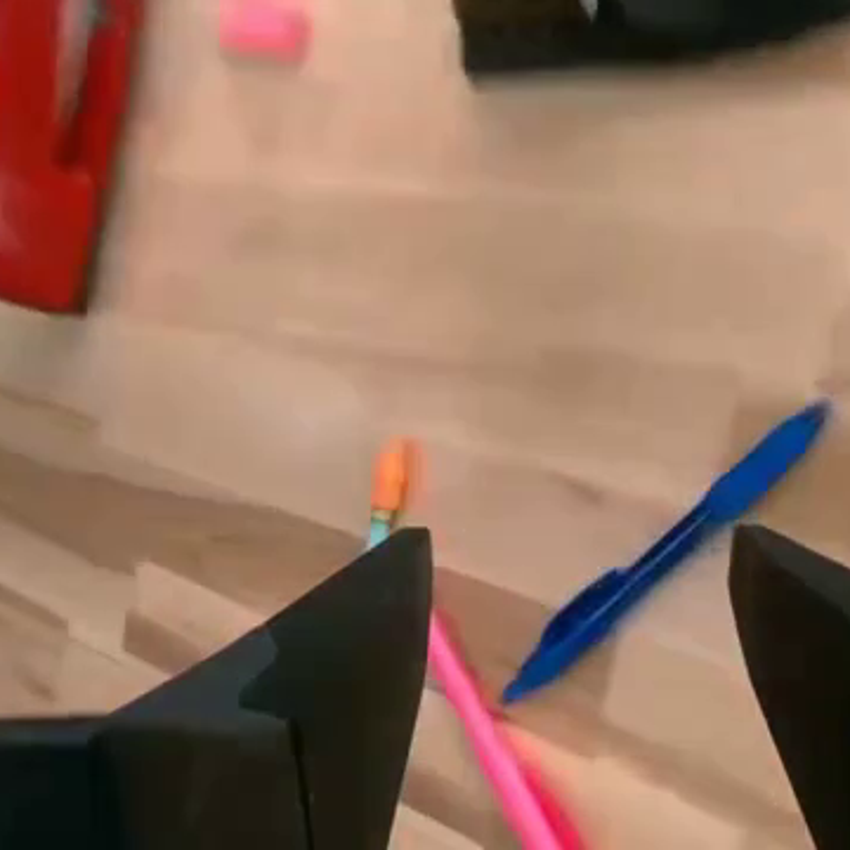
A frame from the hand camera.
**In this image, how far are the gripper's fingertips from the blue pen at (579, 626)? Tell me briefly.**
Around 5.6 inches to the blue pen at (579, 626).

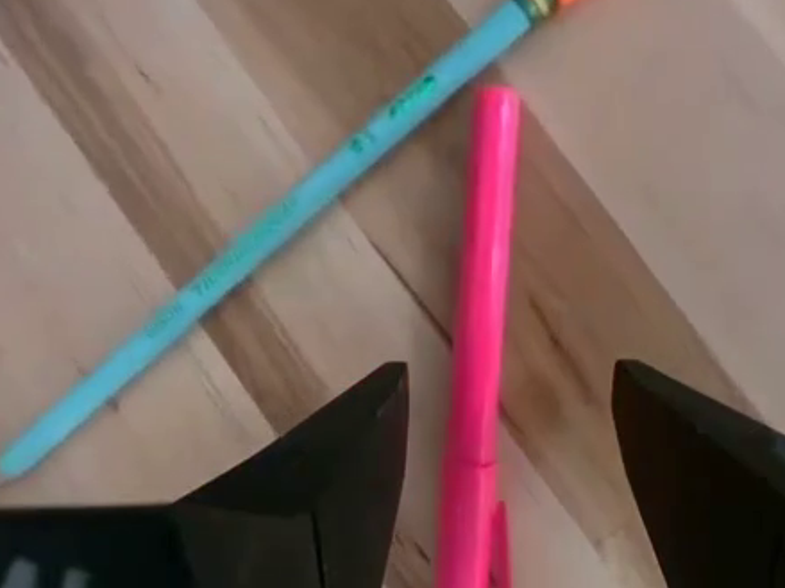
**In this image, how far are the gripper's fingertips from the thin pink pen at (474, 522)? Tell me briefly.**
Around 1.2 inches to the thin pink pen at (474, 522).

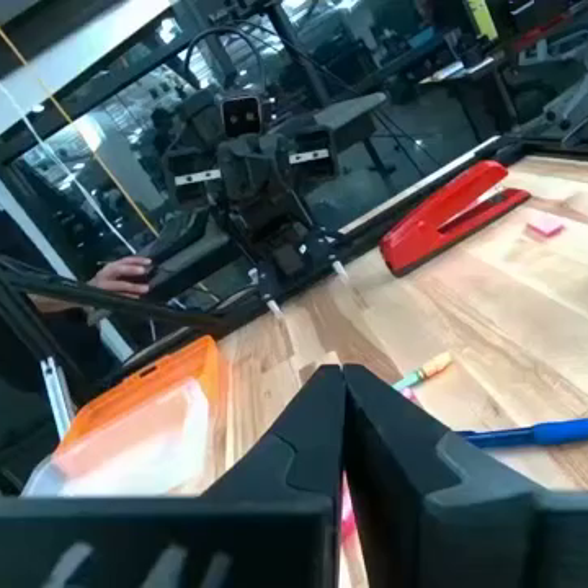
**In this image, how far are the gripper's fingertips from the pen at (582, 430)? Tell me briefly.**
Around 9.5 inches to the pen at (582, 430).

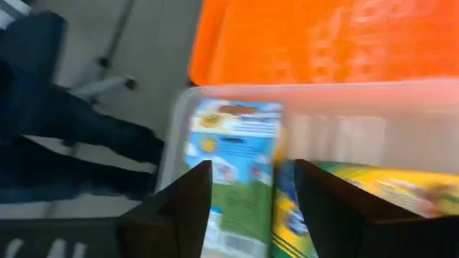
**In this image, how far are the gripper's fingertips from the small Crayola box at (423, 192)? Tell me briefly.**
Around 3.9 inches to the small Crayola box at (423, 192).

